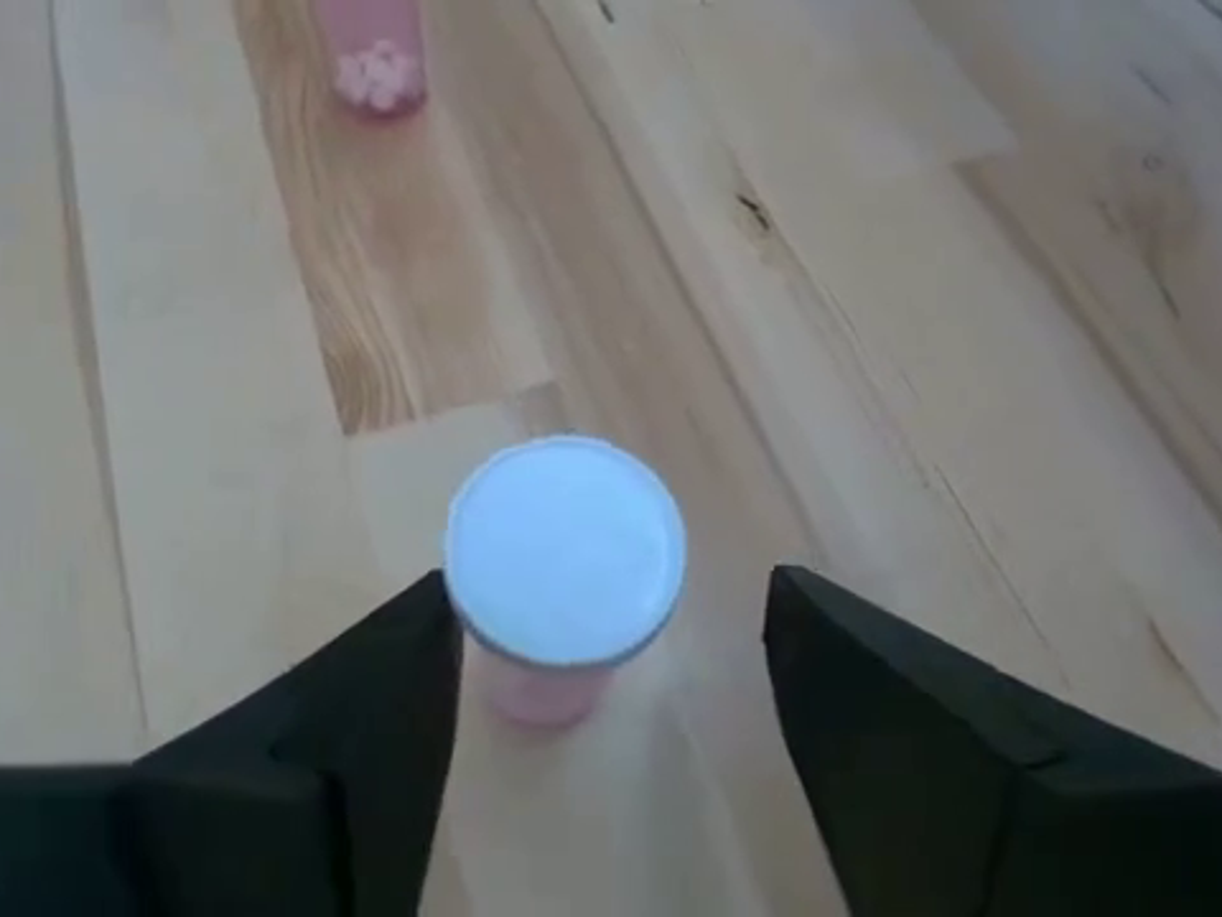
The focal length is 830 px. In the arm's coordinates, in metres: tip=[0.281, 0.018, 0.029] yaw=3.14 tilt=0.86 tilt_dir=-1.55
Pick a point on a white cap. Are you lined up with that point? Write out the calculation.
White cap: at (566, 538)
Spot straight below the gripper: (619, 604)
Gap right in the image ≈ -0.007 m
Gap up in the image ≈ 0.001 m
Image right, in the arm's axes = (cos(yaw), sin(yaw)) = (cos(3.14), sin(3.14)) = (-1.000, 0.002)
Image up, in the arm's axes = (-sin(yaw), cos(yaw)) = (-0.002, -1.000)
Move = gap right × image right + gap up × image up = -0.007 × (-1.000, 0.002) + 0.001 × (-0.002, -1.000) = (0.007, -0.001) m
Target = tip + move = (0.281, 0.018) + (0.007, -0.001) = (0.288, 0.017) m
Distance to move = √(0.007² + (-0.001)²) = 0.007 m
Lined up (within 0.02 m)? 0.007 < 0.02, so yes
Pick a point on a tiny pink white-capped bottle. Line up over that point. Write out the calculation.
Tiny pink white-capped bottle: at (380, 67)
Spot straight below the gripper: (619, 604)
Gap right in the image ≈ -0.050 m
Gap up in the image ≈ 0.144 m
Image right, in the arm's axes = (cos(yaw), sin(yaw)) = (cos(3.14), sin(3.14)) = (-1.000, 0.002)
Image up, in the arm's axes = (-sin(yaw), cos(yaw)) = (-0.002, -1.000)
Move = gap right × image right + gap up × image up = -0.050 × (-1.000, 0.002) + 0.144 × (-0.002, -1.000) = (0.050, -0.144) m
Target = tip + move = (0.281, 0.018) + (0.050, -0.144) = (0.331, -0.126) m
Distance to move = √(0.050² + (-0.144)²) = 0.152 m
Lined up already (within 0.02 m)? 0.152 ≥ 0.02, so no
